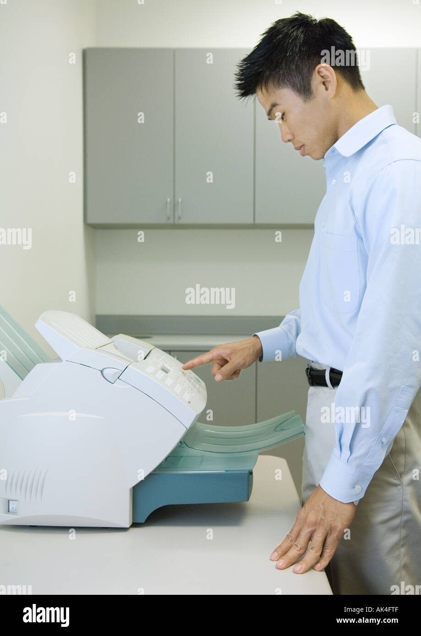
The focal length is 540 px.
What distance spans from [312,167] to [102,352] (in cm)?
214

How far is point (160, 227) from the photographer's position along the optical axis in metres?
2.99

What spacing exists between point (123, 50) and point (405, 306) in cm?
243

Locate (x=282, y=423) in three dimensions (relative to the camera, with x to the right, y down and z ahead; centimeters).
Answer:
(15, 22, 116)

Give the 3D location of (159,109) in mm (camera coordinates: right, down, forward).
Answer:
(-260, -1059, 2758)

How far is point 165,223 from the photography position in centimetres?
280

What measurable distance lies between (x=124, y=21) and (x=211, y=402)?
2.13m

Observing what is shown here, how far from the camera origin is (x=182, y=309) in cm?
311

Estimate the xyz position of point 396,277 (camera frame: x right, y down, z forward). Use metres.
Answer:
(0.29, -0.06, 0.84)

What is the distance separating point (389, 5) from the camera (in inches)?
116

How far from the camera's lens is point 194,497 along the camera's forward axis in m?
0.96

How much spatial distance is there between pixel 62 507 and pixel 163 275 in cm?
226

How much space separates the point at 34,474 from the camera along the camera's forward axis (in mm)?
919

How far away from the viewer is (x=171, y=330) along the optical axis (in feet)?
10.1

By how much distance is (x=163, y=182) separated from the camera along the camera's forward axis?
2779 millimetres

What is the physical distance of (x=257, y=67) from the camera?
103 centimetres

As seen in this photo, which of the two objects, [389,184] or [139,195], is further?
[139,195]

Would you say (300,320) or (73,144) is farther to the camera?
(73,144)

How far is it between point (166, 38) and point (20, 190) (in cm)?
165

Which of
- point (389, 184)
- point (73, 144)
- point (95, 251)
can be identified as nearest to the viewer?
point (389, 184)

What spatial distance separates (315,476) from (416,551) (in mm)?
218

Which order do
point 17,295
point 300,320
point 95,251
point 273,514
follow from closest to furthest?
point 273,514 → point 300,320 → point 17,295 → point 95,251

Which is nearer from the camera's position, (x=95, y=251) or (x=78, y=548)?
(x=78, y=548)
